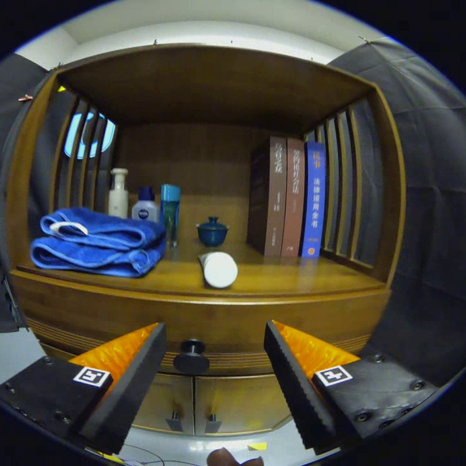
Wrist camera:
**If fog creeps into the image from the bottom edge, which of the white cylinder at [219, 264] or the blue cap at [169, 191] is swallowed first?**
The white cylinder

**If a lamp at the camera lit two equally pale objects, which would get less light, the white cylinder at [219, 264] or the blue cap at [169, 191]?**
The blue cap

